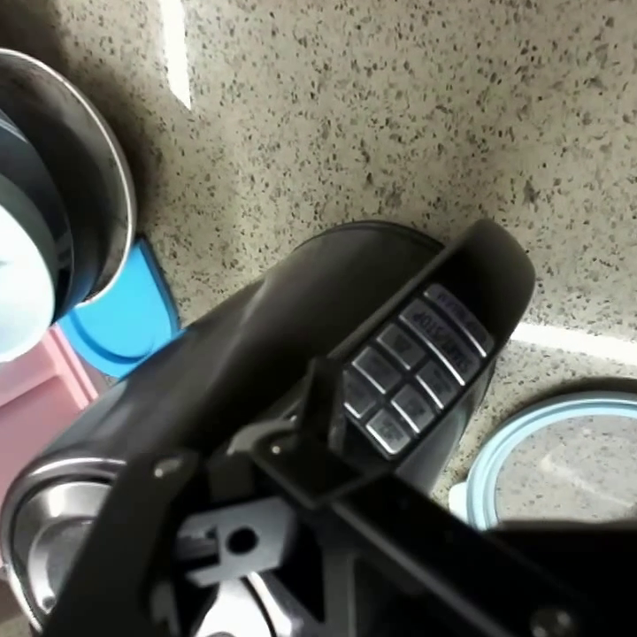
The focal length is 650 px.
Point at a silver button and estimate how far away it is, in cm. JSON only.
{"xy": [421, 319], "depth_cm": 19.8}
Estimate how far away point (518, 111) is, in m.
0.349
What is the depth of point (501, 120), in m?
0.354
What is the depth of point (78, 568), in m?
0.085
